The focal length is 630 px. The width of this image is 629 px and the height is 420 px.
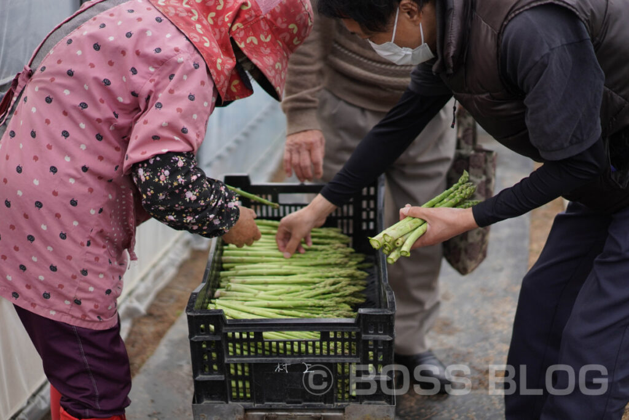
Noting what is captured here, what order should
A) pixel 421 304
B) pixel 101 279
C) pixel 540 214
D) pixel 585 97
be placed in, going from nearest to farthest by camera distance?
pixel 585 97 → pixel 101 279 → pixel 421 304 → pixel 540 214

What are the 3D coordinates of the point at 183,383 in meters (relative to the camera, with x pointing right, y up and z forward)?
(-0.81, -1.07, 3.88)

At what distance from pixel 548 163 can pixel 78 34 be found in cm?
167

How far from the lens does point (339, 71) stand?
349 centimetres

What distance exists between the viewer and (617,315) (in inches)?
93.6

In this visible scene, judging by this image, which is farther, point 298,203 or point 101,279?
point 298,203

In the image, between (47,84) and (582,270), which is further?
(582,270)

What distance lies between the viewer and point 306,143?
3363 mm

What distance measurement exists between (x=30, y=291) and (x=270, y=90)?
3.89 feet

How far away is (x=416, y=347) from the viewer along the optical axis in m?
3.91

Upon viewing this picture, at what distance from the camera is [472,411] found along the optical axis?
143 inches

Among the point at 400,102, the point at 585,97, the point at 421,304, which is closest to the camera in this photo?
the point at 585,97

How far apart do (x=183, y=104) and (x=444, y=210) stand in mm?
1113

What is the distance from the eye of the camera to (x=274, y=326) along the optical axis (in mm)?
2254

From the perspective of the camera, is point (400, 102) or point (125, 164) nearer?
point (125, 164)

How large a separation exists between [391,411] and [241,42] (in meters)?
1.46

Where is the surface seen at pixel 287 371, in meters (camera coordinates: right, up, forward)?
(-0.10, -0.60, 2.35)

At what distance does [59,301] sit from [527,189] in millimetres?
1750

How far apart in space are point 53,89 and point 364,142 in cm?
144

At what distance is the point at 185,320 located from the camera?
4574mm

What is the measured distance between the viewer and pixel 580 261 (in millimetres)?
2770

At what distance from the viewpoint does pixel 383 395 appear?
234 cm

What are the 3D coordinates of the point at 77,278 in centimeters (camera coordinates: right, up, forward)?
(-87, -25, 229)
